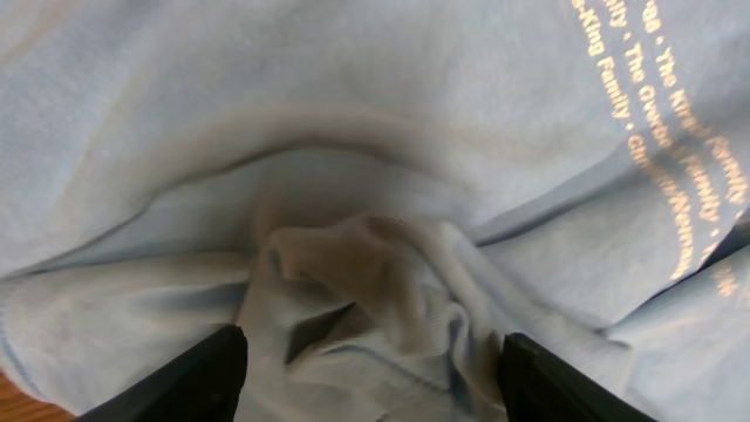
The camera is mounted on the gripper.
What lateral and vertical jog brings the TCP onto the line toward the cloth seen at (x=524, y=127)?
5 cm right / 4 cm up
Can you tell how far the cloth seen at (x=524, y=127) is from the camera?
Roughly 13 cm
